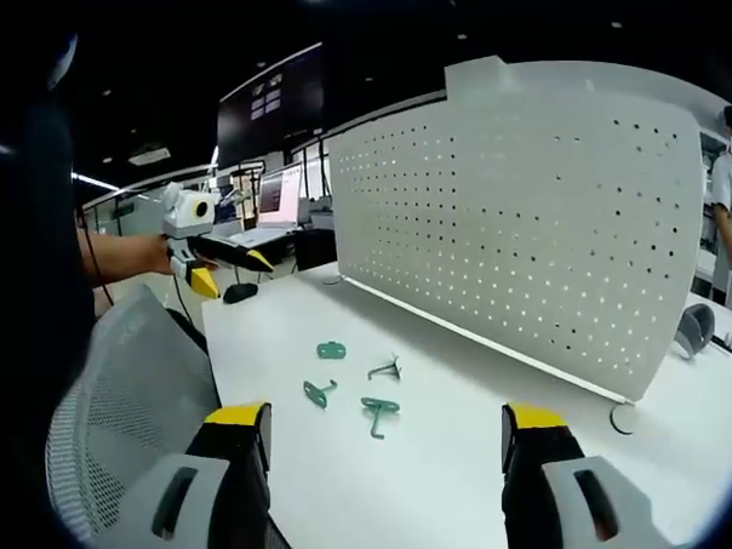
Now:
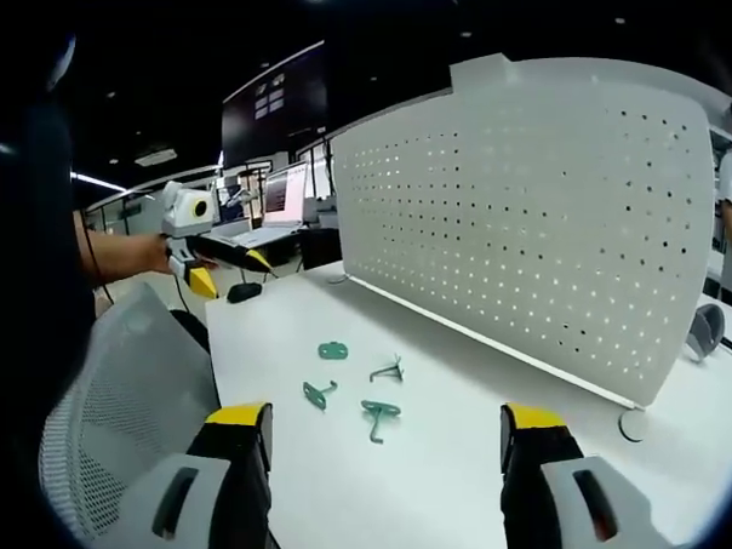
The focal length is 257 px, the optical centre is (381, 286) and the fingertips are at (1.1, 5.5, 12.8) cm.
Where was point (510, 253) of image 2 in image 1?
[504, 256]
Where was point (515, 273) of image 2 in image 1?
[508, 274]
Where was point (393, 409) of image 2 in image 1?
[393, 405]
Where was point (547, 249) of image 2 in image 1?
[539, 251]
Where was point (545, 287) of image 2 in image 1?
[538, 288]
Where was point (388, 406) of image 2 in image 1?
[387, 403]
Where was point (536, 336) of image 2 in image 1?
[528, 334]
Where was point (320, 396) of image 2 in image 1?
[321, 395]
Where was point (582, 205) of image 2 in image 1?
[573, 210]
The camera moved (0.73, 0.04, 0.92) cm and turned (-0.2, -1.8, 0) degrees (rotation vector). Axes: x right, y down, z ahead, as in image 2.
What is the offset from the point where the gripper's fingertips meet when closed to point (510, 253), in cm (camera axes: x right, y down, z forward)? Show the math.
In image 1: (504, 256)
Lens distortion: small
Without the rotation = (504, 256) rotated by (0.2, 1.8, 0) degrees = (514, 255)
Disparity in x = 514 - 510 = 4 px, too small to triangulate
Depth ~ 30.1 cm
Right of the camera ~ 16.7 cm
Down from the camera ~ -4.2 cm
Offset = (right, down, depth) - fingertips = (16.7, -4.2, 30.1) - (1.1, 5.5, 12.8) = (15.6, -9.7, 17.3) cm
Would the fingertips close on that exact spot? no
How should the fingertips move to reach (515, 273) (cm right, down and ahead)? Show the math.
In image 1: (508, 274)
Lens distortion: small
Without the rotation = (508, 274) rotated by (0.2, 1.8, 0) degrees = (518, 273)
Disparity in x = 518 - 515 = 3 px, too small to triangulate
Depth ~ 30.2 cm
Right of the camera ~ 17.4 cm
Down from the camera ~ -1.7 cm
Offset = (right, down, depth) - fingertips = (17.4, -1.7, 30.2) - (1.1, 5.5, 12.8) = (16.3, -7.2, 17.4) cm
Would the fingertips close on that exact spot? no
